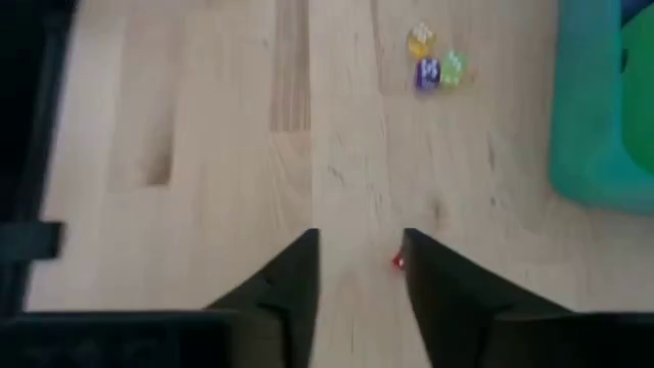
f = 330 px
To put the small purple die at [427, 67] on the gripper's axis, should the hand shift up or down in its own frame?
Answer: It's up.
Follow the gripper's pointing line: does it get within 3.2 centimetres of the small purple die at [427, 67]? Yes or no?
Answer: no
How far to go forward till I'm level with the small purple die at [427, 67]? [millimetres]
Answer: The small purple die at [427, 67]: 121 millimetres.
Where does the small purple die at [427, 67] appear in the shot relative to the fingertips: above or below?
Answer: In the shot, the small purple die at [427, 67] is above the fingertips.
